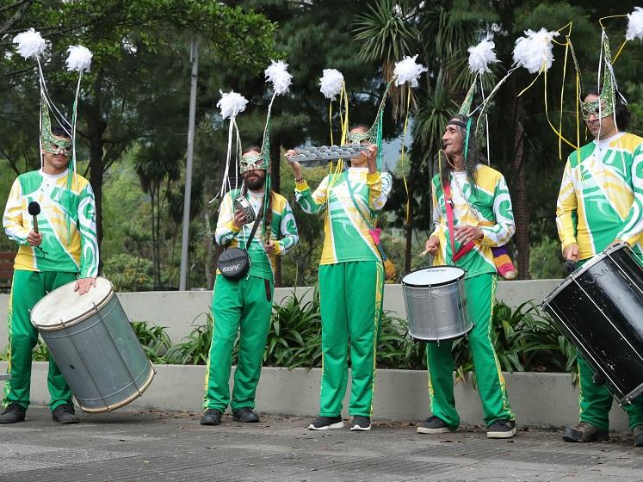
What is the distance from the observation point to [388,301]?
364 inches

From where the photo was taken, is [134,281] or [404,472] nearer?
[404,472]

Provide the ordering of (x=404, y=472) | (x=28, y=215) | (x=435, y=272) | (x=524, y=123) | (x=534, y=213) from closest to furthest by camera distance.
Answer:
(x=404, y=472) < (x=435, y=272) < (x=28, y=215) < (x=524, y=123) < (x=534, y=213)

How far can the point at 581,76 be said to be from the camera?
1754cm

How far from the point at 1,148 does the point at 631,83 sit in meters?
13.2

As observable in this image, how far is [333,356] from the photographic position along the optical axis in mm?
7451

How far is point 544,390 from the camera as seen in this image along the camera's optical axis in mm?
7302

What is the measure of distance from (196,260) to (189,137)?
97.1 ft

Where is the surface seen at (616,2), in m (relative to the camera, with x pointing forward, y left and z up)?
(18.46, -5.46, 4.42)

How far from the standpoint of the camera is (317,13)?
1931cm

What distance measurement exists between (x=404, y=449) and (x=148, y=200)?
58.8m

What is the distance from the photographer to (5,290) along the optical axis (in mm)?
18054

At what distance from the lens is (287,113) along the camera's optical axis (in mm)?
19019

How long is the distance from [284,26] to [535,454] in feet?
46.3

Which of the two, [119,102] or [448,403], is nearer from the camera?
[448,403]

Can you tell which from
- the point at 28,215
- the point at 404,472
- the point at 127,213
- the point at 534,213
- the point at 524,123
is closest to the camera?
the point at 404,472

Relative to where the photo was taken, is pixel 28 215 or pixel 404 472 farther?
pixel 28 215

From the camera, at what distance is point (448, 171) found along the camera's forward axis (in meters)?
7.25

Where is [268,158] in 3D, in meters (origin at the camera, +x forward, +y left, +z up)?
(8.09, 0.42, 0.66)

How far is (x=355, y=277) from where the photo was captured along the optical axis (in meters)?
7.36

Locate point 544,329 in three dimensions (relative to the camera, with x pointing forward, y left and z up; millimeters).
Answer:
(7865, -1753, -694)

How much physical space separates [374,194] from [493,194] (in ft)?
2.88

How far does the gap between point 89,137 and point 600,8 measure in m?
10.9
